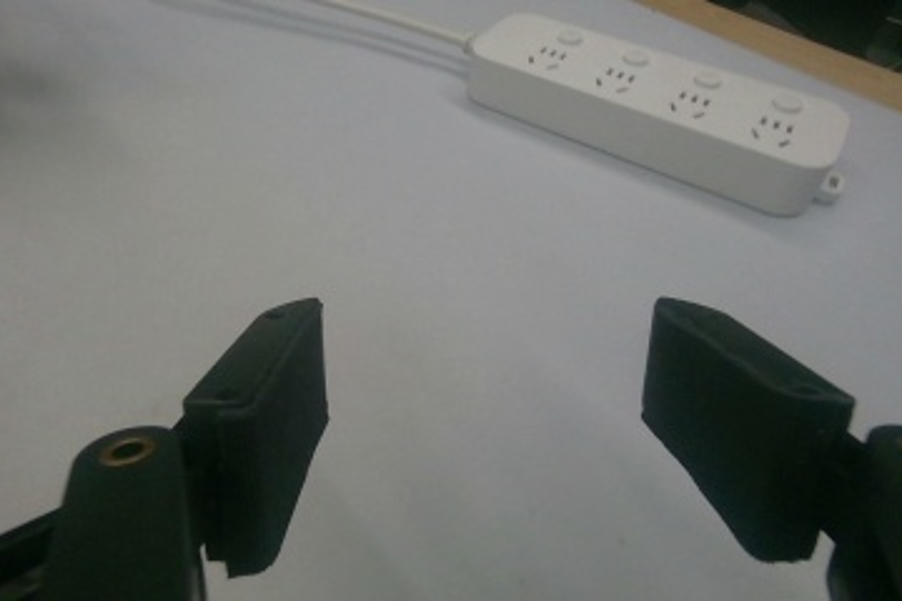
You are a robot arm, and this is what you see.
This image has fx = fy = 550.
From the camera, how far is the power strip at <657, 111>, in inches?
10.9
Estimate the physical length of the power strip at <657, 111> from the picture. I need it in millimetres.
193
